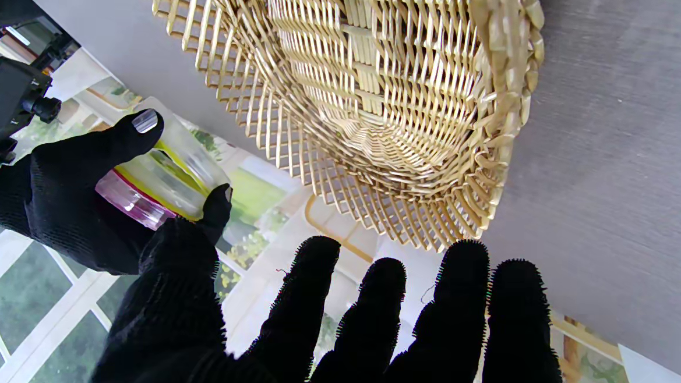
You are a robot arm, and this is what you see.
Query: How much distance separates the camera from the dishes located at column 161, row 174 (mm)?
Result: Somewhere near 207 mm.
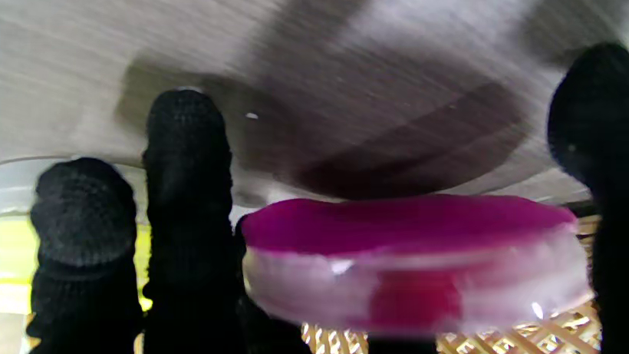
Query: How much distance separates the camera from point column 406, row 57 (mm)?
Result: Somewhere near 91 mm.
